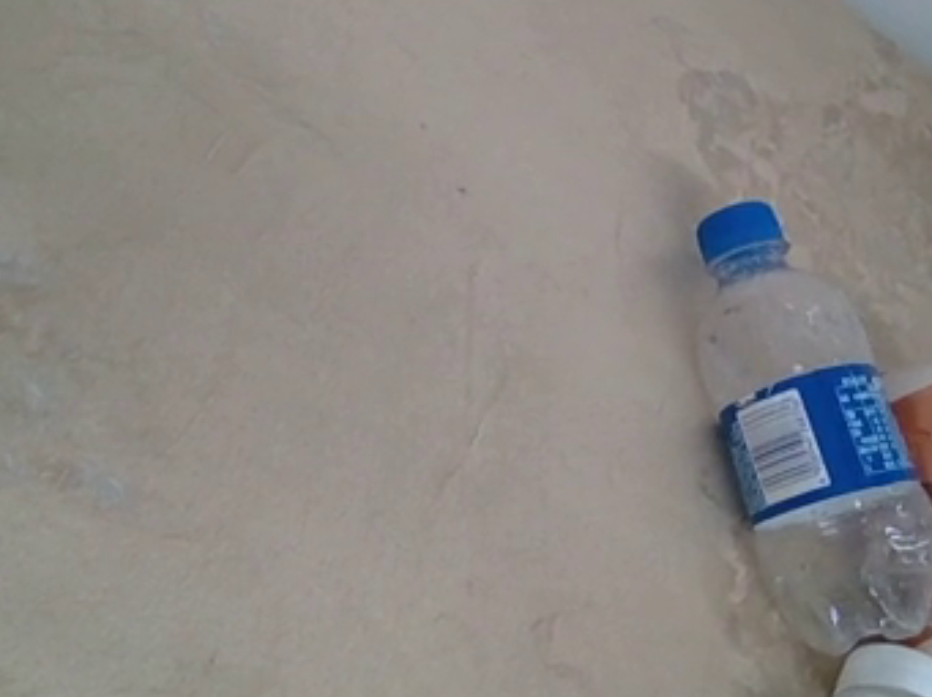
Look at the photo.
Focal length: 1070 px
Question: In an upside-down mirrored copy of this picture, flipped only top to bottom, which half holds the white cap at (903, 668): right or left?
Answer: right

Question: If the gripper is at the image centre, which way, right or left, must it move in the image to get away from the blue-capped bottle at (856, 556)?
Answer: left

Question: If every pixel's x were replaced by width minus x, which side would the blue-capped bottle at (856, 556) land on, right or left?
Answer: left

